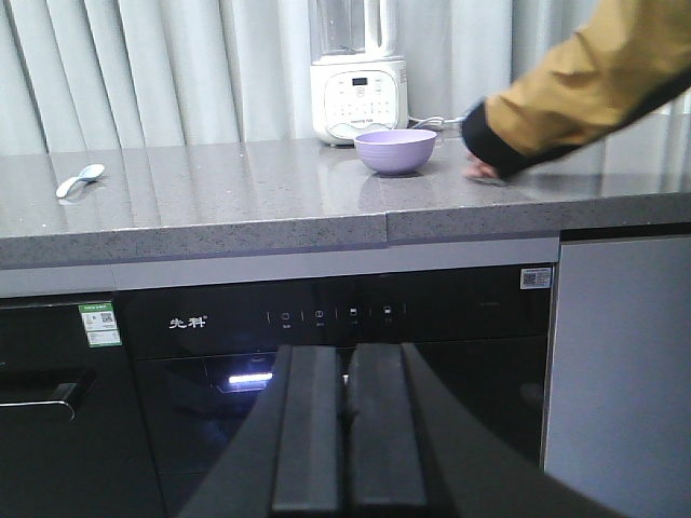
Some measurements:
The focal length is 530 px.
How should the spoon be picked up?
Gently, by its handle.
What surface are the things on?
They are on a grey speckled stone-look countertop.
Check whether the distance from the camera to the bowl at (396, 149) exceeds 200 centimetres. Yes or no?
No
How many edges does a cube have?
A cube has twelve edges.
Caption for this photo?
Reaching across a kitchen counter
